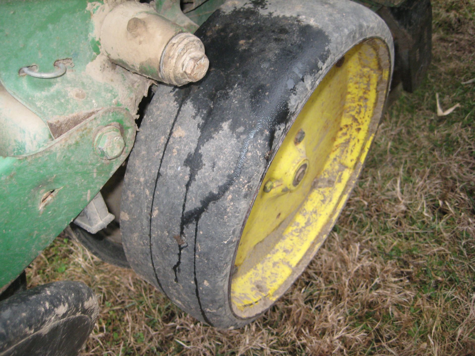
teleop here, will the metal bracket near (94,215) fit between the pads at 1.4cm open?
no

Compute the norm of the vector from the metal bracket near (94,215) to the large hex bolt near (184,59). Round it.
19cm

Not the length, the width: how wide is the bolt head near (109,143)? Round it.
3cm

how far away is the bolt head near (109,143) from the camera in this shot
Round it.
55cm

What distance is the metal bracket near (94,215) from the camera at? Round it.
61cm

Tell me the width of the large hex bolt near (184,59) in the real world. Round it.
4cm

